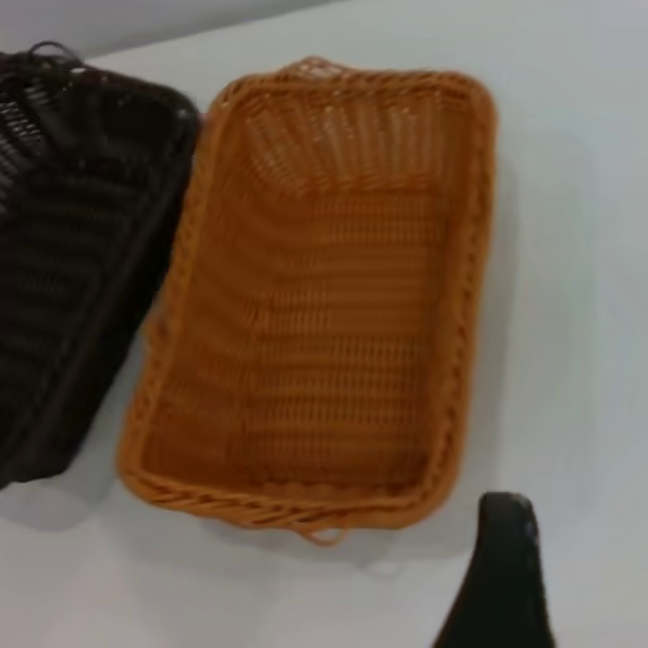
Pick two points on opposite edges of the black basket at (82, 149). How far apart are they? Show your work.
Real size ≈ 27.7 cm
Edges: (86, 66), (86, 432)
Size in the image = 432 - 66 = 366 px
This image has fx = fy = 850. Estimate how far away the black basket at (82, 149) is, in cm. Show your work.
Distance = focal length * real size / size in the image = 850 * 27.7 / 366 = 64.3 cm
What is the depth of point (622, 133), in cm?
60.8
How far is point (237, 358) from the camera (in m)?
0.575
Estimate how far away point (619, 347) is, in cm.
54.0
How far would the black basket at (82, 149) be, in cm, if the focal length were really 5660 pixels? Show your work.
Distance = focal length * real size / size in the image = 5660 * 27.7 / 366 = 428.4 cm
